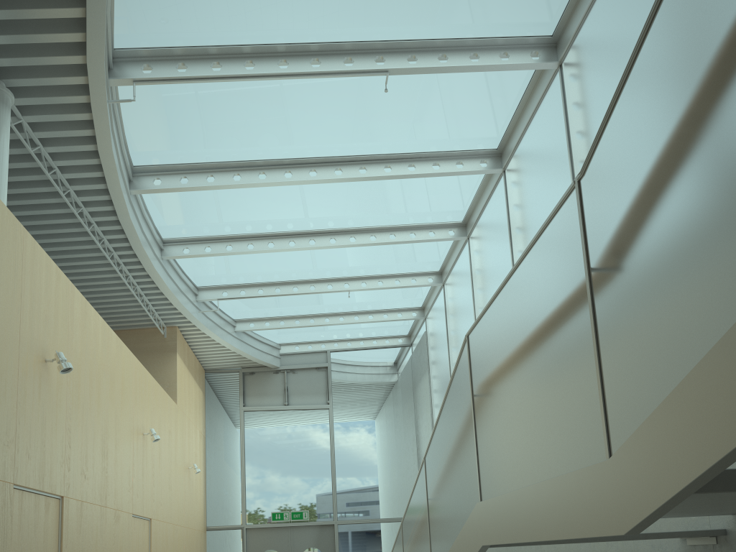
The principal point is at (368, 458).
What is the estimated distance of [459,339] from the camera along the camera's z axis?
995 centimetres

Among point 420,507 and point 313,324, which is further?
point 313,324

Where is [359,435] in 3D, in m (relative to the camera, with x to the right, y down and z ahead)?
(-0.19, -0.53, 13.80)

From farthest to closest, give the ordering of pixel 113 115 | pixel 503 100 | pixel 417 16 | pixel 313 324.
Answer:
pixel 313 324 → pixel 503 100 → pixel 113 115 → pixel 417 16

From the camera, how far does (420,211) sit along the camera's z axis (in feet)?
28.6

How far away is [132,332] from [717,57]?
34.7 feet

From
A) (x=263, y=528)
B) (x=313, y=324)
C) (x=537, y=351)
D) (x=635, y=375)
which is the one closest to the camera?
(x=635, y=375)

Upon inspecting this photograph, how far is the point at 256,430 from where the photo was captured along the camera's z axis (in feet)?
44.6

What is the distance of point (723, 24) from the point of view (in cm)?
140

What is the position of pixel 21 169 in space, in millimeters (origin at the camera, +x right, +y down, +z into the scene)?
(-3470, -2903, 6123)

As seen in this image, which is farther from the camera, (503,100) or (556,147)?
(503,100)

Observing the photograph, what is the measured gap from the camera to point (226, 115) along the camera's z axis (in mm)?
6307

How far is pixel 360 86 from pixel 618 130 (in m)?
5.13

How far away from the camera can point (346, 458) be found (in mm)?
13687

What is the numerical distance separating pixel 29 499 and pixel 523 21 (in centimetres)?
600

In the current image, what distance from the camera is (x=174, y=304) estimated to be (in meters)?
9.62

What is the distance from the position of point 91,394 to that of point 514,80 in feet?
17.8

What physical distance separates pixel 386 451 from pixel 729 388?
40.7 feet

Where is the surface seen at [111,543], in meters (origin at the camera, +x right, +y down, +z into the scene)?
(-2.84, 0.94, 6.74)

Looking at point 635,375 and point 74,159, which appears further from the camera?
point 74,159

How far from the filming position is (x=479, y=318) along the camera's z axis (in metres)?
3.37

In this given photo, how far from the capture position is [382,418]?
13919 mm

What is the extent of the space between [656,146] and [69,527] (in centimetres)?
546
